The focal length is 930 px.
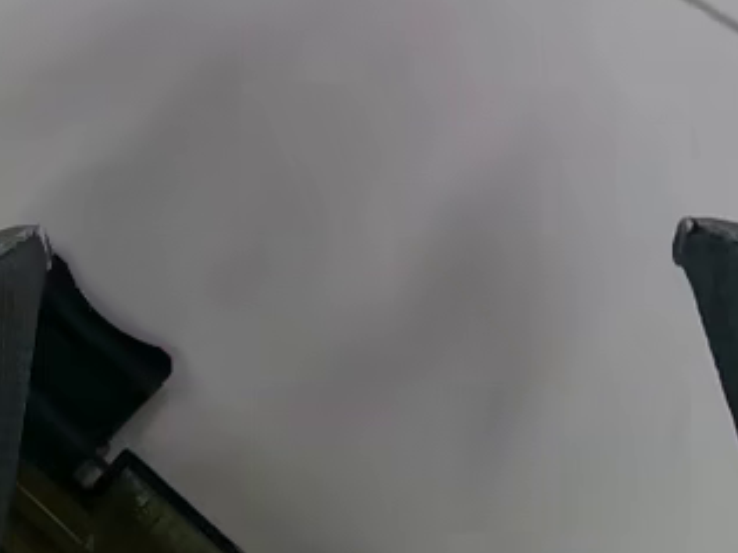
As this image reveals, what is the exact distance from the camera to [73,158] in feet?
0.565

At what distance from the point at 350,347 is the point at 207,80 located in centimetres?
6.2

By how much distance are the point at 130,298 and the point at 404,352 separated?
0.051 m

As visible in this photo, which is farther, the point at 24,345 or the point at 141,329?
the point at 141,329

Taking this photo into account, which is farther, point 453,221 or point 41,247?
point 453,221

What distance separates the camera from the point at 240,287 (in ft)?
0.564

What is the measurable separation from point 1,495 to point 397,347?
0.323ft

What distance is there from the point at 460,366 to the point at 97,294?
67mm

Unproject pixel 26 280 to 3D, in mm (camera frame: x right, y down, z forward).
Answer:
(-36, 1, 94)

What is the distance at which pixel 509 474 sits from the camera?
16.5 cm

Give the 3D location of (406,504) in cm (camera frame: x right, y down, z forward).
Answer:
(0.6, 3.8, 16.3)

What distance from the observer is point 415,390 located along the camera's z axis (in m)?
0.171

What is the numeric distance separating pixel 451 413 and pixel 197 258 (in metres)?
0.053

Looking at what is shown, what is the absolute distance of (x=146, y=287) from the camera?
167 millimetres

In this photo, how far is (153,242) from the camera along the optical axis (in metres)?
0.171

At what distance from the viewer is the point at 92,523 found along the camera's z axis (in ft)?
0.497

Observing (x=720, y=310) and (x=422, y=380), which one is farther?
(x=422, y=380)

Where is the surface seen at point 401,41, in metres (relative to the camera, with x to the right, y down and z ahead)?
(0.007, -0.051, 0.201)

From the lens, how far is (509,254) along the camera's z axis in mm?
184

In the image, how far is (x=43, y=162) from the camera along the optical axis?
6.71 inches

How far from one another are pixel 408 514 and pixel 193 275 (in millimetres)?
56
